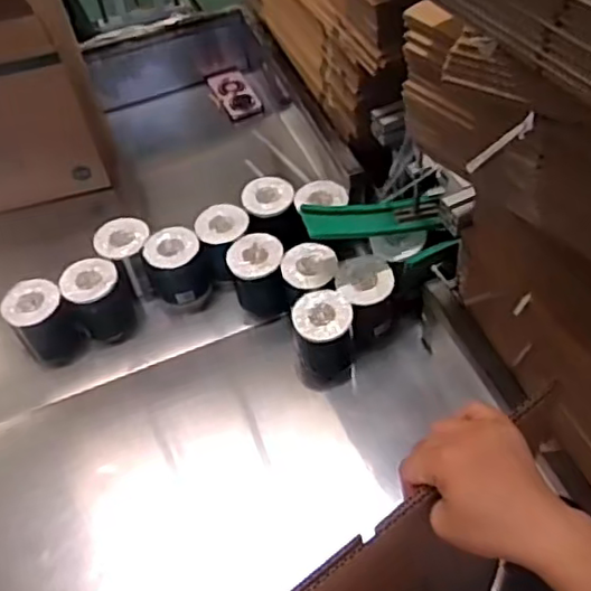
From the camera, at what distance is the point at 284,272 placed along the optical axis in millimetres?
1141

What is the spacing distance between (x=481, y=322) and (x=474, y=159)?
30.4cm

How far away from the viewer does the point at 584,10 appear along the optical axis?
1.610ft

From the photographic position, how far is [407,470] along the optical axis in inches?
19.73

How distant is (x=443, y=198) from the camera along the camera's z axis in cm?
97.2

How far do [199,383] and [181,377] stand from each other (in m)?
0.031

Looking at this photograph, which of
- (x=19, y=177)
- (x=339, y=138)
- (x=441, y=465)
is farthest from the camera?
(x=19, y=177)

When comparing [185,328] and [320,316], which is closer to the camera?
[320,316]

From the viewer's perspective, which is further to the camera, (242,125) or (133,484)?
(242,125)

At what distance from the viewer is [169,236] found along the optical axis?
1192 mm

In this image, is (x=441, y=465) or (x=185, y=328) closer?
(x=441, y=465)

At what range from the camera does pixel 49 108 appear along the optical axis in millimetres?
1338

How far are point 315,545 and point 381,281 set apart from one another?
41.6 centimetres

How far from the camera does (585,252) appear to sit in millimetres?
699

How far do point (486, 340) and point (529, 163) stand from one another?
1.180 feet

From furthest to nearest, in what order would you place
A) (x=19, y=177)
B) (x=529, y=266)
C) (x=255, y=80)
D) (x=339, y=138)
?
(x=255, y=80), (x=19, y=177), (x=339, y=138), (x=529, y=266)

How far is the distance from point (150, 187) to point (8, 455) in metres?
0.901

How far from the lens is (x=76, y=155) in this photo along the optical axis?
4.566 feet

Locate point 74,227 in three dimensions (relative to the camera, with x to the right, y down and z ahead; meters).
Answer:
(-0.443, -0.136, 1.449)

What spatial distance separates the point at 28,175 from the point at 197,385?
0.558m

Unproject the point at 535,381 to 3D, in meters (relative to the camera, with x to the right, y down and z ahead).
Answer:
(0.311, 0.111, 0.898)

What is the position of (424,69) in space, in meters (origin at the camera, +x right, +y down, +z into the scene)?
(0.136, -0.237, 0.740)

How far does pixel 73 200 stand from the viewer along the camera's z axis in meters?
1.428
